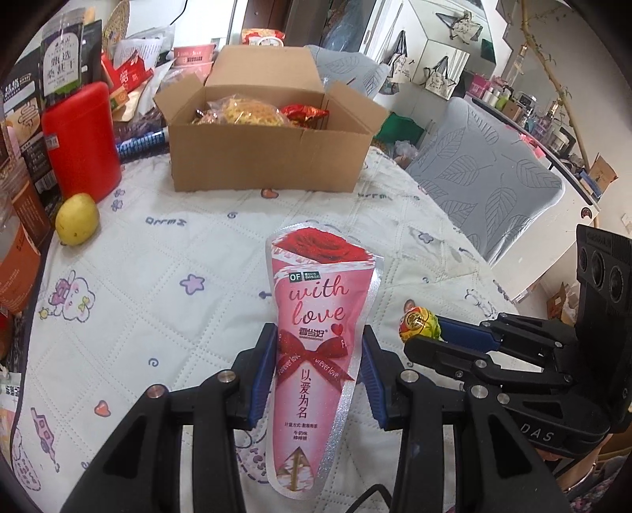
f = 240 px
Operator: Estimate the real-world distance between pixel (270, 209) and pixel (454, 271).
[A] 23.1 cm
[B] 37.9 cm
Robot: A
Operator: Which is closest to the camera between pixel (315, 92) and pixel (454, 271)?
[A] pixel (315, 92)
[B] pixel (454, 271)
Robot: B
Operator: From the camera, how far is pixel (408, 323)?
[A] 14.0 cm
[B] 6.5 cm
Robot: A
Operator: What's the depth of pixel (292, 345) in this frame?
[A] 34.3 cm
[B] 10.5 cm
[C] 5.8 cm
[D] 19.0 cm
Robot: B
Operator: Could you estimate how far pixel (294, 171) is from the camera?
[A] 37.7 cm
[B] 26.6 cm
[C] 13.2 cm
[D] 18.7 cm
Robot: B
